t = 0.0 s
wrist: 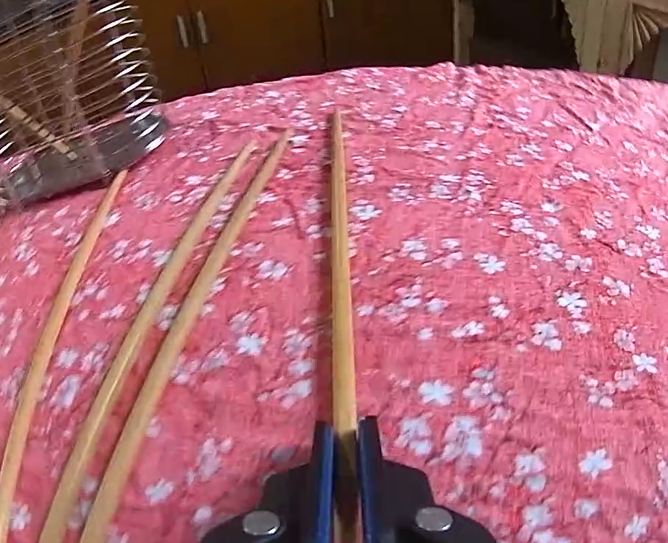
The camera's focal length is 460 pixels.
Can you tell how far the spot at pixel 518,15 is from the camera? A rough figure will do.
115 cm
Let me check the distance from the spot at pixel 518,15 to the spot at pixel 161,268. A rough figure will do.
140 cm
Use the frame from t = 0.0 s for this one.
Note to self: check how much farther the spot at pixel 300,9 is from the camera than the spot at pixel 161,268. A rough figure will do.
96 cm
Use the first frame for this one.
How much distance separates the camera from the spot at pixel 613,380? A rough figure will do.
13 cm
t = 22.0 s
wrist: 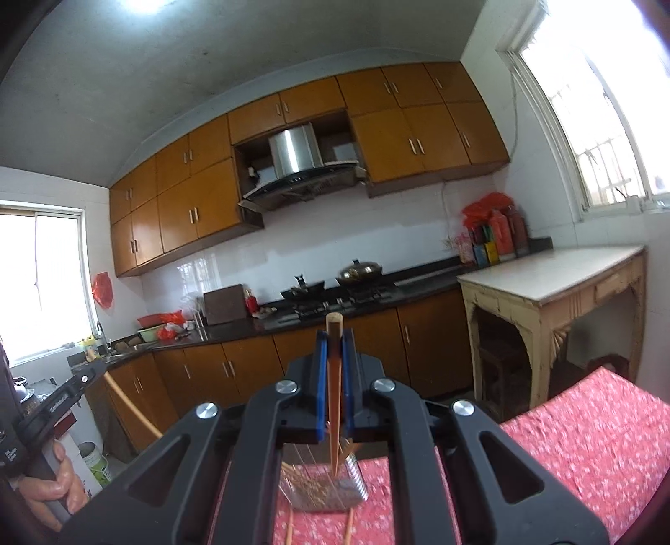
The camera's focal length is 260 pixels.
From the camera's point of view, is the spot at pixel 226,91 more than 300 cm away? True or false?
false
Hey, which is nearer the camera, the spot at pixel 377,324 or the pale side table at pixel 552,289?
the pale side table at pixel 552,289
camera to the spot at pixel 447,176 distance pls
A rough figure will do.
167 cm
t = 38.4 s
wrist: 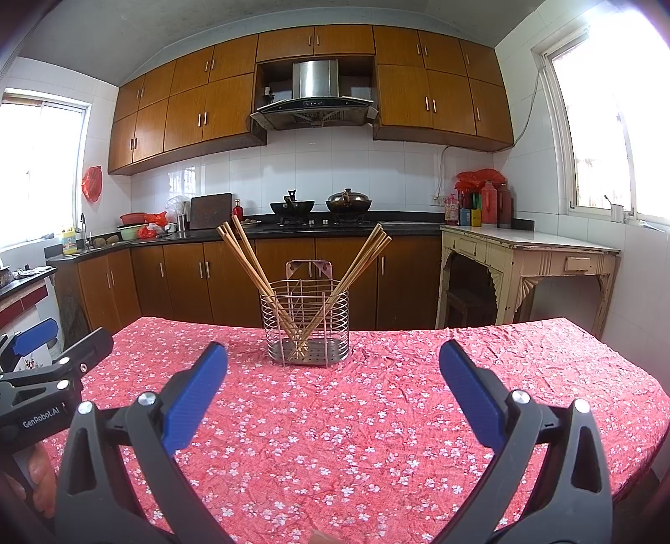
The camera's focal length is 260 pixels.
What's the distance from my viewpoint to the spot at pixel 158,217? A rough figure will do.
189 cm
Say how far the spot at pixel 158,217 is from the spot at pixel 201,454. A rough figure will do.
232 cm
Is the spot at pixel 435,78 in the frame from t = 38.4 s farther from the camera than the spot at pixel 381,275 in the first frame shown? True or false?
true
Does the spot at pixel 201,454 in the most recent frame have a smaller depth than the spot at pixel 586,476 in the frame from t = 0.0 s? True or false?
false
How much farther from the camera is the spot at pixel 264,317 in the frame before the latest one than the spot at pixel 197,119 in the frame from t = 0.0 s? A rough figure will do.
149 cm
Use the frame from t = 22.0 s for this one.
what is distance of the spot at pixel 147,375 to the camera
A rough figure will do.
147 cm
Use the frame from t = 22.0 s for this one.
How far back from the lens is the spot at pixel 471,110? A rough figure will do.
142 cm
